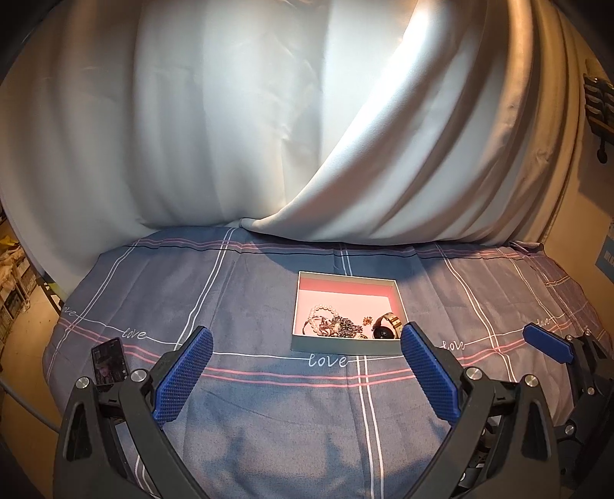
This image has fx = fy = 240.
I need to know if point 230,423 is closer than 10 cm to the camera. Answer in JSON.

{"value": false}

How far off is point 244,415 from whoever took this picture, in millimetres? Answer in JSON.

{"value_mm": 263}

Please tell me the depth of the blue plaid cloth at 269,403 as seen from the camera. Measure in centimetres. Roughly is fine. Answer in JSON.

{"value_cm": 28}

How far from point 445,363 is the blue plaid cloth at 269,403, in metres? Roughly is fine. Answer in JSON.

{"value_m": 0.29}

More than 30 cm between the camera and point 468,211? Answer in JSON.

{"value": true}

